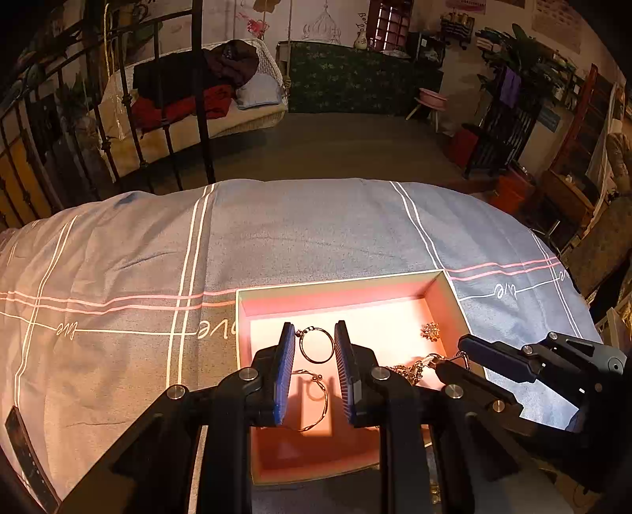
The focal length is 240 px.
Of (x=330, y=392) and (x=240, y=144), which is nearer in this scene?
(x=330, y=392)

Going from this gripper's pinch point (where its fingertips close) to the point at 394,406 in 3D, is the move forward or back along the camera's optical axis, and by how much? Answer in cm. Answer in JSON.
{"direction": "back", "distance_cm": 6.8}

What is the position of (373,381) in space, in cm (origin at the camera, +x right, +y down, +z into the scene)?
(2.0, 4.0, 7.6)

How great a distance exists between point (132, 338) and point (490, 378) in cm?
40.2

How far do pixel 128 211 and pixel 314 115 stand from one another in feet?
7.228

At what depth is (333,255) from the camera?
0.948 ft

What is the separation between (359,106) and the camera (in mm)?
2114

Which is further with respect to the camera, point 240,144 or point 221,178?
point 240,144

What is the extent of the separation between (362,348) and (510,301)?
1.005ft

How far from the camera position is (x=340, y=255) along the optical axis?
0.954ft

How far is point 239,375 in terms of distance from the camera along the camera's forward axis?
0.080 metres

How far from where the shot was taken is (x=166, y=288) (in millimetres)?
249

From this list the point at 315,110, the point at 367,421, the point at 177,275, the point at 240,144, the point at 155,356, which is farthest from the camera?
the point at 315,110

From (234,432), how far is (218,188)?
1.151ft

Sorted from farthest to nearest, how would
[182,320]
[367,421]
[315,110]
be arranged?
[315,110]
[182,320]
[367,421]

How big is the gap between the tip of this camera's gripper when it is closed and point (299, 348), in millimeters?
96

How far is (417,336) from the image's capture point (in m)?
0.233

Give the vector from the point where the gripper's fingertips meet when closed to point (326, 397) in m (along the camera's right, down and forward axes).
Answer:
(0.009, 0.079, 0.059)

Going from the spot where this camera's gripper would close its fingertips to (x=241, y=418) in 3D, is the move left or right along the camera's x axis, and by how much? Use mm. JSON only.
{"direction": "left", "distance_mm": 22}

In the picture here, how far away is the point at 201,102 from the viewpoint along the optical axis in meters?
0.578

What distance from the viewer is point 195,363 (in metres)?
0.203

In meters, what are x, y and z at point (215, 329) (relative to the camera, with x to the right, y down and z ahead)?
(-0.101, 0.063, 0.223)

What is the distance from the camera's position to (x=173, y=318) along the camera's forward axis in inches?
9.01

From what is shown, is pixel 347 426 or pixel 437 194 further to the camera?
pixel 437 194

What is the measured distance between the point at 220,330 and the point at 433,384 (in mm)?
217

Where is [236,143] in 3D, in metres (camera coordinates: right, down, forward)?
(-0.583, -0.900, 1.543)

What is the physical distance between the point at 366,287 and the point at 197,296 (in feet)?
0.599
